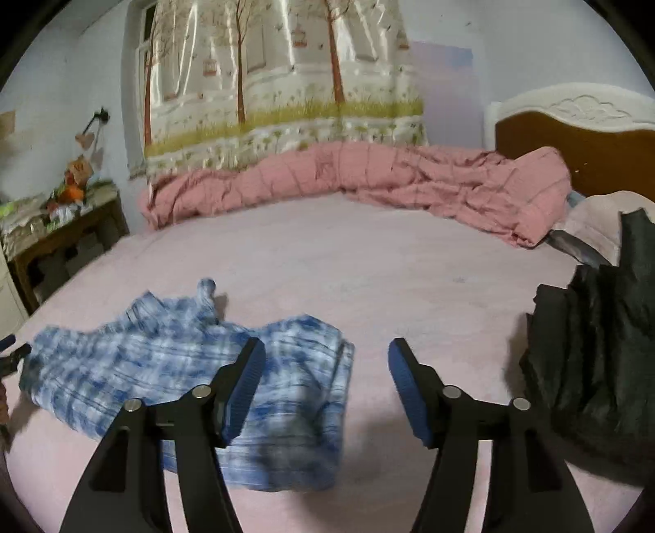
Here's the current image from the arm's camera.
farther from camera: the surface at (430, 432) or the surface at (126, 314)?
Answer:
The surface at (126, 314).
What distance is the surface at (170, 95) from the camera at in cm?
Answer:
88.1 cm.
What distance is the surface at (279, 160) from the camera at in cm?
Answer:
94.6 cm.
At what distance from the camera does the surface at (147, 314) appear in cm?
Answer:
35.7 cm.
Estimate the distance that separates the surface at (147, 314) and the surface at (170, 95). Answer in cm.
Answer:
126.0 cm.
